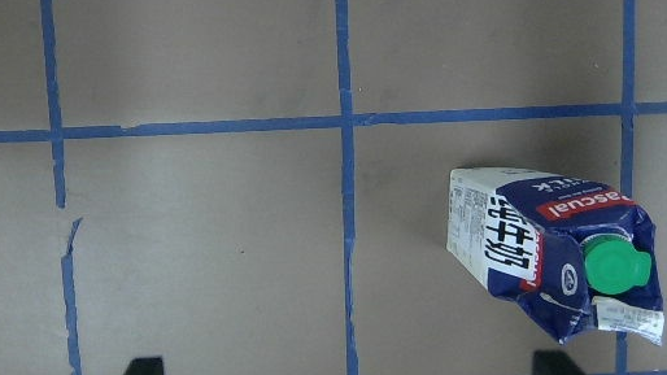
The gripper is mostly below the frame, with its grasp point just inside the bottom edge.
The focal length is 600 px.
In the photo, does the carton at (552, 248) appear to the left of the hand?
no

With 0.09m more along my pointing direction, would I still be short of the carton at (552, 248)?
yes

